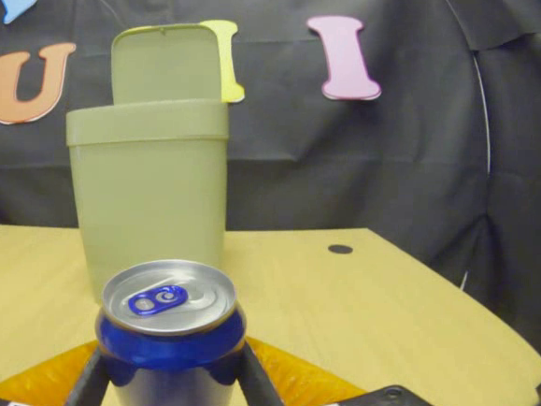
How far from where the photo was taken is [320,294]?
44.2 cm

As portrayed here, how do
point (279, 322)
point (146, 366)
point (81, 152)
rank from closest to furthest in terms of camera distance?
point (146, 366), point (81, 152), point (279, 322)

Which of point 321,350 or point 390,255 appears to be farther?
point 390,255

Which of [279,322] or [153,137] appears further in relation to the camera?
[279,322]

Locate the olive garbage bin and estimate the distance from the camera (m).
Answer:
(148, 188), 0.313 m

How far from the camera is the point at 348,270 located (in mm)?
528

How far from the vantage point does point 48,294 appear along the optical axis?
0.346 metres

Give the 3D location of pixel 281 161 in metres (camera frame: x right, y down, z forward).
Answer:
(0.032, -0.120, 0.768)

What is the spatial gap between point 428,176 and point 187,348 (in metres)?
0.869

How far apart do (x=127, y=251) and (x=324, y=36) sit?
2.537ft

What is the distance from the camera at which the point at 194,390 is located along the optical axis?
0.091 m

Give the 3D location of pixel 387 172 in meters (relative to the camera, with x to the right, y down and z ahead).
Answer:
(0.332, -0.094, 0.788)

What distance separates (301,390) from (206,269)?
6.9 centimetres

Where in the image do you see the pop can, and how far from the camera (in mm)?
(171, 347), 86 mm

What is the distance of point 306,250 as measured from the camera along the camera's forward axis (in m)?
0.632

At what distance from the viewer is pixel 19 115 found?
0.615 meters

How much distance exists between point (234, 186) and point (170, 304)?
0.677m

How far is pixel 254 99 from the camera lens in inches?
29.43

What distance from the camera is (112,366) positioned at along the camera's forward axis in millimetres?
88
